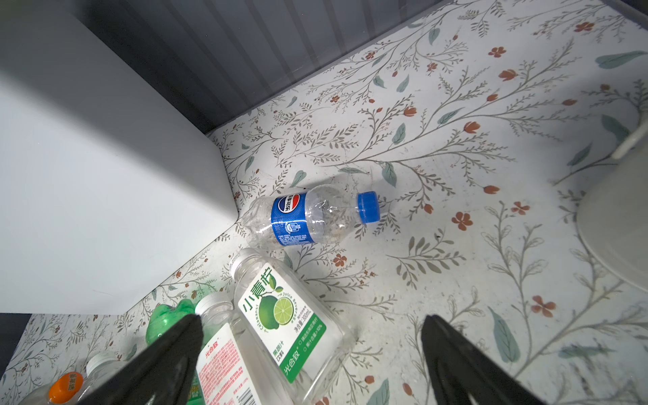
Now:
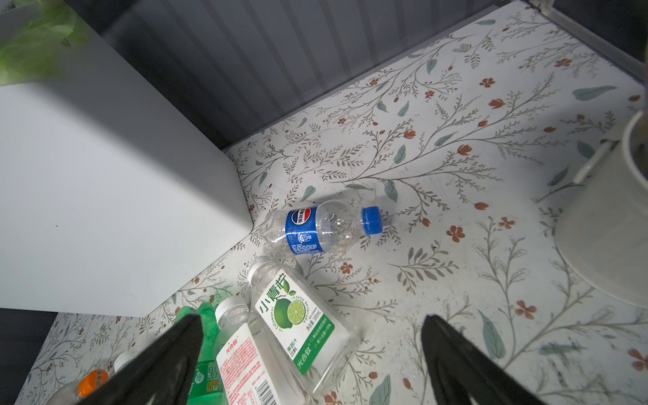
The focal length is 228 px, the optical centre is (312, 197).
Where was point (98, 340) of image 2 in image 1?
[75, 338]
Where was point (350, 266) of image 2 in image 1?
[344, 258]
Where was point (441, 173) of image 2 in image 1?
[445, 154]
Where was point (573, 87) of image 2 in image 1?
[596, 54]
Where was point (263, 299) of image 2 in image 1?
[247, 296]
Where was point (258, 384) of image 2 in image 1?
[240, 393]
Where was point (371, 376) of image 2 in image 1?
[367, 380]
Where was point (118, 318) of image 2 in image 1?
[96, 316]
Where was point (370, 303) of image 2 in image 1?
[366, 299]
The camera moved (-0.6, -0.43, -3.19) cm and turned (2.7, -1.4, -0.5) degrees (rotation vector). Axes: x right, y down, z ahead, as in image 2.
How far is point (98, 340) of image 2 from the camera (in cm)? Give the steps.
In image 1: (75, 338)
Lens distortion: small, but non-square pixels can throw off triangulation
Depth by eye ≈ 44.8 cm
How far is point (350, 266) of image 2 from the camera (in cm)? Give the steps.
In image 1: (344, 258)
Lens distortion: small
With the camera's turn undone = (344, 258) rotated by (-2.7, 1.4, 0.5) degrees = (350, 270)
Parallax in y = 270 - 266 = 4 px, too small to triangulate
Depth by eye ≈ 28.3 cm
